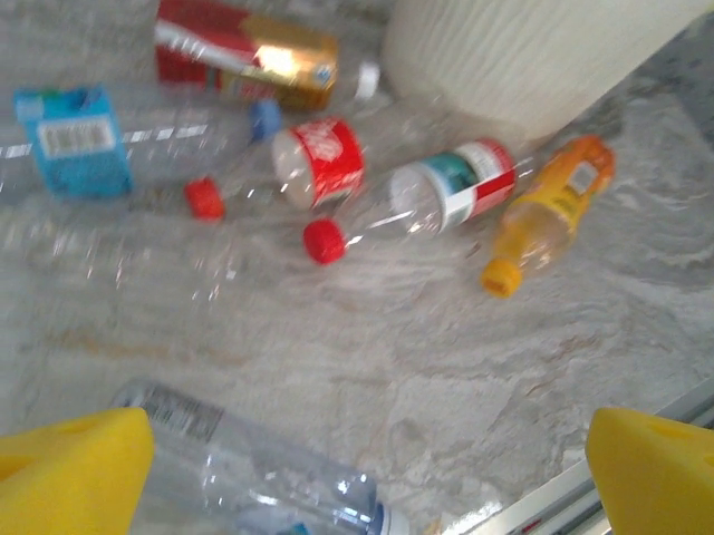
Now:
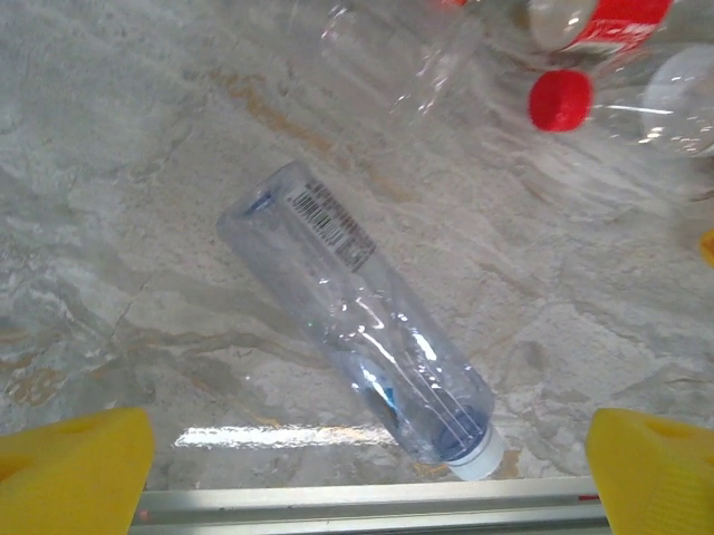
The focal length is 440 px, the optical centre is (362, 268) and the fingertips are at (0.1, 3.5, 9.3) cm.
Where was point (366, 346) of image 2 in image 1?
[253, 500]
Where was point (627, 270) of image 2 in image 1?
[447, 327]
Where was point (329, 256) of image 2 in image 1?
[181, 440]
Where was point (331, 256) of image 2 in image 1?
[183, 439]
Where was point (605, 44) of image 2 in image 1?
[338, 192]
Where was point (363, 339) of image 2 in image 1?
[246, 496]
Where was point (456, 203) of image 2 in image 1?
[290, 343]
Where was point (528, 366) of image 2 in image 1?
[409, 441]
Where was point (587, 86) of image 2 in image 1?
[333, 225]
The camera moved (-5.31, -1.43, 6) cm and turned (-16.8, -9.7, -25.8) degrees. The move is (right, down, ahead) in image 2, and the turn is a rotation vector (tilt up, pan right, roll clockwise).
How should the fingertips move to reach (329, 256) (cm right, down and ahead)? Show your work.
In image 1: (181, 440)
Lens distortion: small
Without the rotation = (181, 440) rotated by (16.8, 9.7, 25.8) degrees = (244, 232)
Parallax in x = 244 - 329 = -85 px
Pixels from centre = 244 - 362 = -118 px
Depth = (focal length * move right - pixels from centre * move ahead) / parallax = (440 * (-5.31) - (-118) * 6) / (-85) = (-2336.4 - (-708)) / (-85) = -1628.4 / (-85) = 19.2 cm
Right of the camera = (x - centre x) * depth / focal length = (329 - 362) * 19.2 / 440 = -1.4 cm
Down from the camera = (y - centre y) * depth / focal length = (256 - 268) * 19.2 / 440 = -0.5 cm
From the fingertips = (right, down, depth) - fingertips = (-1.4, -0.5, 19.2) - (0.1, 3.5, 9.3) = (-1.5, -4.0, 9.9) cm
Is that point where the fingertips would close? no
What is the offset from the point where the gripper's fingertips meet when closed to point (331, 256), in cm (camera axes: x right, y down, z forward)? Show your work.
In image 1: (183, 439)
Lens distortion: small
Without the rotation = (183, 439) rotated by (16.8, 9.7, 25.8) degrees = (246, 232)
Parallax in x = 246 - 331 = -85 px
Pixels from centre = 246 - 362 = -116 px
Depth = (focal length * move right - pixels from centre * move ahead) / parallax = (440 * (-5.31) - (-116) * 6) / (-85) = (-2336.4 - (-696)) / (-85) = -1640.4 / (-85) = 19.3 cm
Right of the camera = (x - centre x) * depth / focal length = (331 - 362) * 19.3 / 440 = -1.4 cm
Down from the camera = (y - centre y) * depth / focal length = (256 - 268) * 19.3 / 440 = -0.5 cm
From the fingertips = (right, down, depth) - fingertips = (-1.4, -0.5, 19.3) - (0.1, 3.5, 9.3) = (-1.5, -4.0, 10.0) cm
Is that point where the fingertips would close? no
